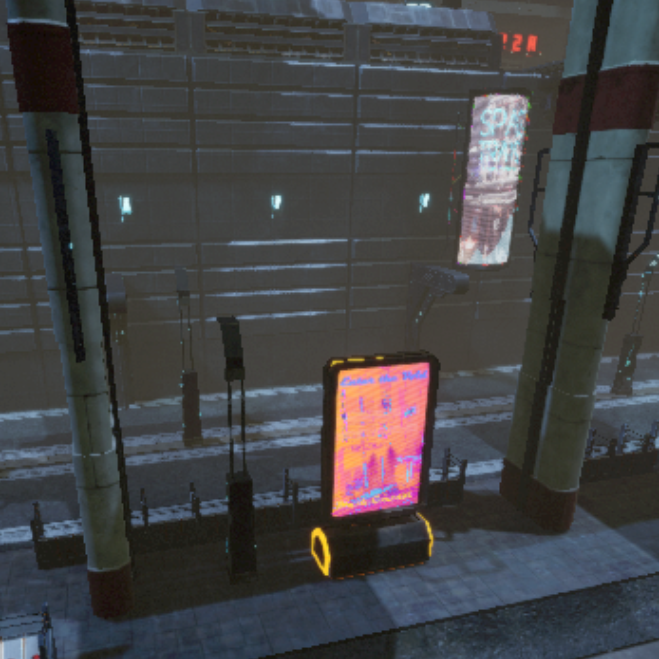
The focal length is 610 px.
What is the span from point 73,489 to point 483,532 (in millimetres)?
11217

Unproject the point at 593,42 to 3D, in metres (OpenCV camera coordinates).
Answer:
(5.13, -5.47, 13.37)

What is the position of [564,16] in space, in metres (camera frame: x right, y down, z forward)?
(12.50, -16.42, 36.72)

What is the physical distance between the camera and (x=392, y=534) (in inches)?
516

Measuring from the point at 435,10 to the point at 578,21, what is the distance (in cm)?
1251

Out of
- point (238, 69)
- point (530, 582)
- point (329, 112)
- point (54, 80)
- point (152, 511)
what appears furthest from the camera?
point (329, 112)

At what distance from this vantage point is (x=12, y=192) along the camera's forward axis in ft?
67.3

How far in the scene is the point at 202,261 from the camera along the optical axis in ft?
75.6

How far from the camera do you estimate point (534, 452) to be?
15.3 m

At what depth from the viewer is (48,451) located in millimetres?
18655

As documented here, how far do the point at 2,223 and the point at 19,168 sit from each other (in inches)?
75.4

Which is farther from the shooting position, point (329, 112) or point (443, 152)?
point (443, 152)

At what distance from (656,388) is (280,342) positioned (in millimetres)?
15866

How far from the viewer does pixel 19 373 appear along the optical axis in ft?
71.2

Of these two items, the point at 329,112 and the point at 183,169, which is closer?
the point at 183,169

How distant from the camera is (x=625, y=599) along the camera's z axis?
13.1 metres

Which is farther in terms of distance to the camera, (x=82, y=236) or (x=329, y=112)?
(x=329, y=112)

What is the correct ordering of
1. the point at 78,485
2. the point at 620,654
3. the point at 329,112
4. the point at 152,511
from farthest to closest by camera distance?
1. the point at 329,112
2. the point at 152,511
3. the point at 620,654
4. the point at 78,485

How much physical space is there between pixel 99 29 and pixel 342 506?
55.8 feet

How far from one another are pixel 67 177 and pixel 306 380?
56.8 feet

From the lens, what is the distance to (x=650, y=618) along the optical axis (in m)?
13.0

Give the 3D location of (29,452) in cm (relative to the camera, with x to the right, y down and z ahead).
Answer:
(-964, 401, 1847)

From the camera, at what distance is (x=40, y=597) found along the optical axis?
38.5 ft
